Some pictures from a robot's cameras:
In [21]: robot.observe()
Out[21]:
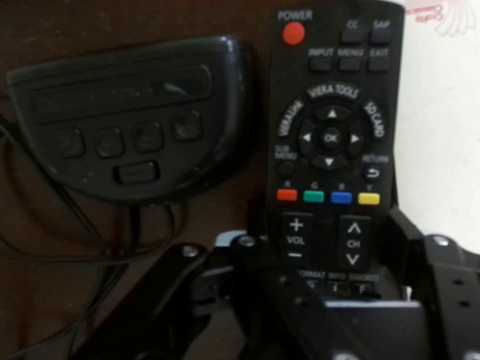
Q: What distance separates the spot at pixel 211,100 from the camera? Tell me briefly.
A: Approximately 0.132 m.
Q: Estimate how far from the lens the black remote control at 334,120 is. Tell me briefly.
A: Maybe 0.138 m.
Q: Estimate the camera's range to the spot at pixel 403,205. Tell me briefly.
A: 0.163 m, roughly.
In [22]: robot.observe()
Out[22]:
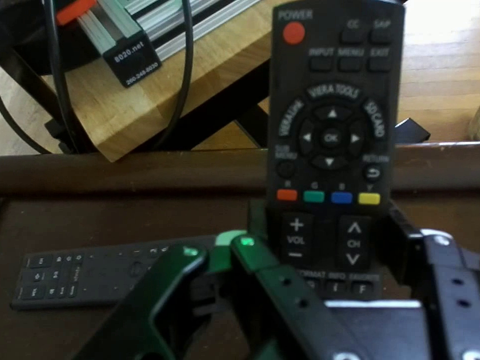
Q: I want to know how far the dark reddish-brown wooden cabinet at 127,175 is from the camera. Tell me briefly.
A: Its depth is about 0.327 m.
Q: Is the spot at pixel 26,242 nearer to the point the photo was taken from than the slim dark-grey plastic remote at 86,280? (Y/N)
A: N
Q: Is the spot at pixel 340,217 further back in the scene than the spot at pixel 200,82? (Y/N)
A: N
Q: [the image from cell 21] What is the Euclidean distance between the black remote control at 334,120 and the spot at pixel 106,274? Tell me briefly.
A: The distance is about 0.138 m.
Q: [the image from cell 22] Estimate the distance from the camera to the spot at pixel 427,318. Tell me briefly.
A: That's 0.088 m.
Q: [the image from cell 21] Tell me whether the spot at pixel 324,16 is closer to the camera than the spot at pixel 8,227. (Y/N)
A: Y
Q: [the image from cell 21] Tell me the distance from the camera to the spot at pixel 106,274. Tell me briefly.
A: It's about 0.191 m away.
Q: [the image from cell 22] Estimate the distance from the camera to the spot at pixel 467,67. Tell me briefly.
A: The camera is 1.164 m from the spot at pixel 467,67.
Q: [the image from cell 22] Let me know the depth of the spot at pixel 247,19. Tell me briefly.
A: Somewhere near 0.327 m.
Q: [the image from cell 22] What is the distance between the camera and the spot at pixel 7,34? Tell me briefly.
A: Its depth is about 0.274 m.
